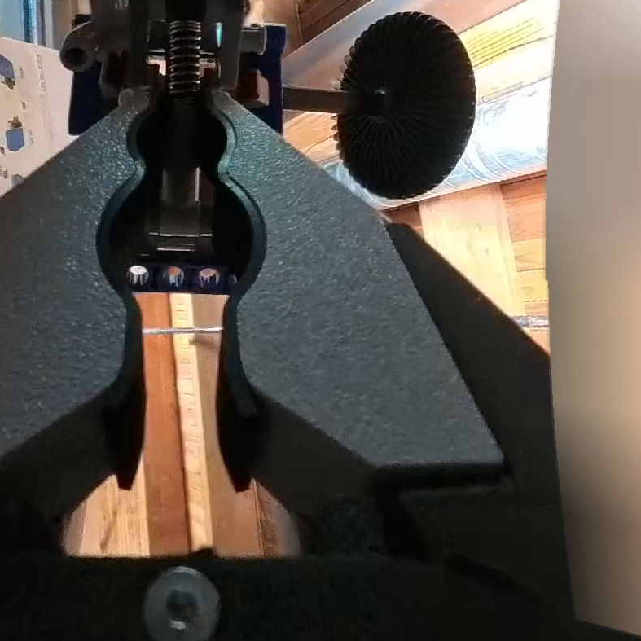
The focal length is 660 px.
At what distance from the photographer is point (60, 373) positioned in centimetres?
7.2

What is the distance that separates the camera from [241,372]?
0.250 feet

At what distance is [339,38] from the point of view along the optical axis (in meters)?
2.246

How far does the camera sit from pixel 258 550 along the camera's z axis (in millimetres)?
5182

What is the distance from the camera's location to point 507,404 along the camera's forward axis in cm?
7.9

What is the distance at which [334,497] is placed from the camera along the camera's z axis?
7.4 centimetres

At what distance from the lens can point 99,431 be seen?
7.2 cm

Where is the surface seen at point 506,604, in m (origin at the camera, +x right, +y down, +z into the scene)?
(0.013, 0.020, 0.061)

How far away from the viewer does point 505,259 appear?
10.238 feet

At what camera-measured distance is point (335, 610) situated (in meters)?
0.058
